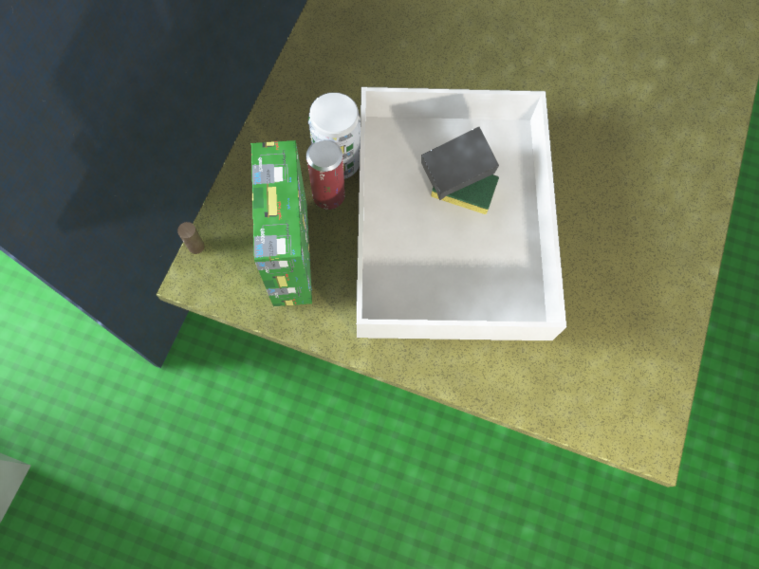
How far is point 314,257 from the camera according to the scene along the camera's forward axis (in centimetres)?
105.5

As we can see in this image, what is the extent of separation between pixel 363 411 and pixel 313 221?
940mm

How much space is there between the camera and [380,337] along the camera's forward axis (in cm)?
100.8

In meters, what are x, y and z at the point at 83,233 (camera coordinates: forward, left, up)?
(1.289, 0.575, 0.099)

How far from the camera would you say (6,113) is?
3.211 ft

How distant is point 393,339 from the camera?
1.013 meters

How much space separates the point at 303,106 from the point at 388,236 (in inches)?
11.27

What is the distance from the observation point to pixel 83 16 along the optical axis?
1070 mm

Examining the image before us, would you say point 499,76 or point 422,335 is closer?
point 422,335

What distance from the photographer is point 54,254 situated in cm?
121.8

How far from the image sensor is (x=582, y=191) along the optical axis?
1.108 m

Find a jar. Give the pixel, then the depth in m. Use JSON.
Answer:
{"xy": [338, 127], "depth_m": 0.973}

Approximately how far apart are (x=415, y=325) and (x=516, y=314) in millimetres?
181

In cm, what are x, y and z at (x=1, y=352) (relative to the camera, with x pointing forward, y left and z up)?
(192.2, 109.7, -19.7)

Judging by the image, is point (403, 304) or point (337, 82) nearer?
point (403, 304)

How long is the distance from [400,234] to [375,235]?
0.136 feet

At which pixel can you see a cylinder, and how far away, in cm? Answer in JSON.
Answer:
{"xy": [191, 237], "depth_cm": 99.6}

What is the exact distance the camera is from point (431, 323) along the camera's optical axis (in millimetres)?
945

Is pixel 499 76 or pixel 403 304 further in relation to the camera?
pixel 499 76
